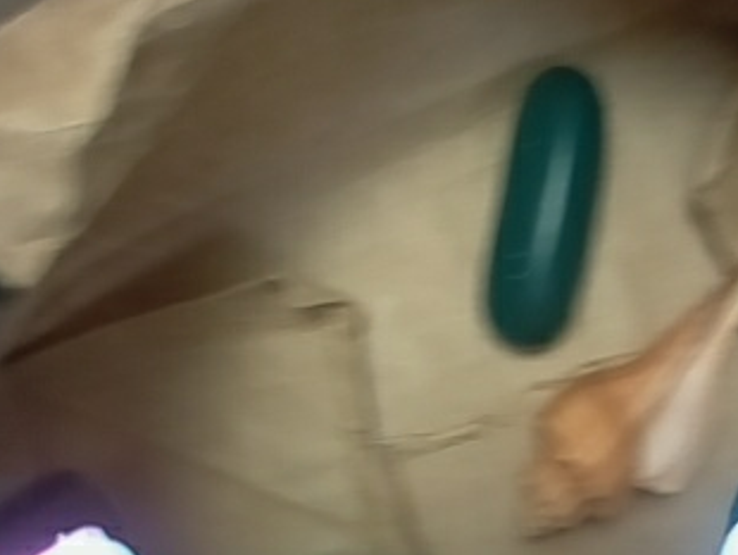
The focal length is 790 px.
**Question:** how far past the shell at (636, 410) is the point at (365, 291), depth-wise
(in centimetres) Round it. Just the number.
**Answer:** 3

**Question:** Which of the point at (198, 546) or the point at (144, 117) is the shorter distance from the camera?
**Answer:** point at (144, 117)

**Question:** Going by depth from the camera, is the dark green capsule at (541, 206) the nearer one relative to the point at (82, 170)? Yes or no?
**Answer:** no

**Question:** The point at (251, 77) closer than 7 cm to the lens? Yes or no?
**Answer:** no

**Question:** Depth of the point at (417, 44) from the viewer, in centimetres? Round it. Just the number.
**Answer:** 20

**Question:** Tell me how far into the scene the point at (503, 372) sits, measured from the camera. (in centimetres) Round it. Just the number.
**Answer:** 20

